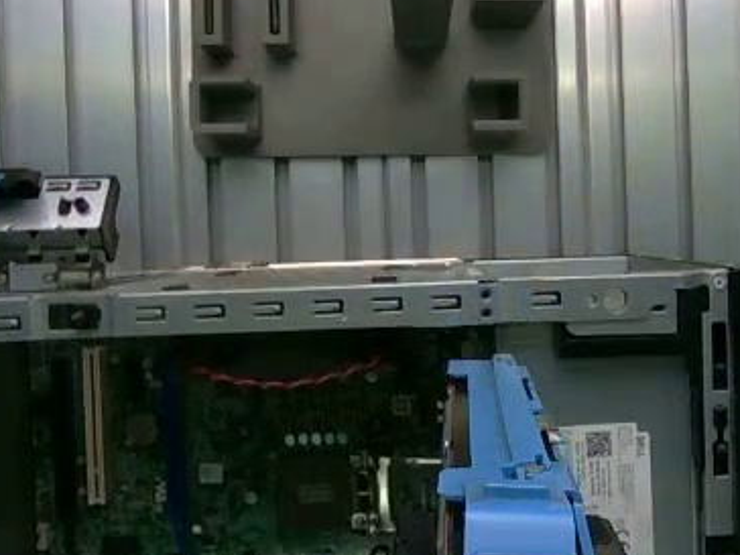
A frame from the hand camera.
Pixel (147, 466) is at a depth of forty-seven centimetres.
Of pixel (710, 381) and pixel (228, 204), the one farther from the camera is pixel (228, 204).
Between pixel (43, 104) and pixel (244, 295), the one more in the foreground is pixel (244, 295).
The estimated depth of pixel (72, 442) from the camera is forty-seven centimetres.
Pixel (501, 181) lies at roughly forty-seven centimetres from the camera.
